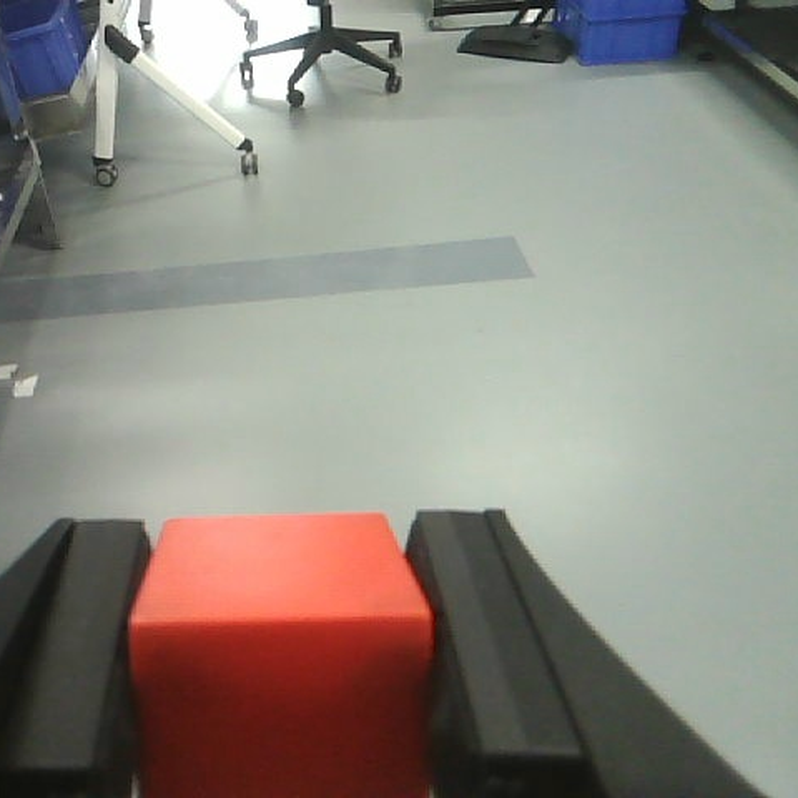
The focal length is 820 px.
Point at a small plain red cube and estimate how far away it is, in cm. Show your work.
Pixel: (280, 657)
Endpoints: (130, 655), (433, 655)
Apparent size = 433 - 130 = 303 px
Physical size ~ 3.5 cm
Distance from the camera = focal length * physical size / apparent size = 820 * 3.5 / 303 = 9.5 cm
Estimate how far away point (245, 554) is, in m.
0.108
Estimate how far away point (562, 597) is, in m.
0.097
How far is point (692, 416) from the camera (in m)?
1.546
